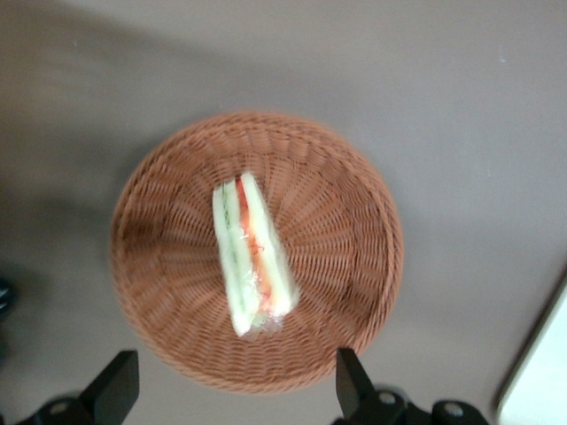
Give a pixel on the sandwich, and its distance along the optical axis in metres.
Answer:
(250, 257), 0.295 metres

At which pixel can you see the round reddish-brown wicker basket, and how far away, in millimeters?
[345,186], 352 millimeters

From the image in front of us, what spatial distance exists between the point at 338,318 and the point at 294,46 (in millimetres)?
296

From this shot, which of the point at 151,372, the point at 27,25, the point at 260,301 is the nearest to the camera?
the point at 260,301

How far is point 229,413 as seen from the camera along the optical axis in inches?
16.96

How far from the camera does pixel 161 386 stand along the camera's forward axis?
0.421m

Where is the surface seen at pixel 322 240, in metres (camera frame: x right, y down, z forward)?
(0.039, 0.026, 0.375)

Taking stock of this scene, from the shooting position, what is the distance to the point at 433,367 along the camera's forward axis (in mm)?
426

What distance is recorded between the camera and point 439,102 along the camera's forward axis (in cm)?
36.7

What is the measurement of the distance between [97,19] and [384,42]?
291mm

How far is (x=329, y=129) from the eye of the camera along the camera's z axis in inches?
14.50

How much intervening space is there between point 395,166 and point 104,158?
0.316m

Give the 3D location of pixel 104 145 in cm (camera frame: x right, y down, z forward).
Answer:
(-19.3, -7.6, 36.5)

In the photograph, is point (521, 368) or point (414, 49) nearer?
point (414, 49)

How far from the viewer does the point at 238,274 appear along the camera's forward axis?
0.291m

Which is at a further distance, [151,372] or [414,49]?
[151,372]

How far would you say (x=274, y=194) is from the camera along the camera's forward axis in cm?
36.5

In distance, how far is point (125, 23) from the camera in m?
0.343

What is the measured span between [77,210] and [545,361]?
58.5cm
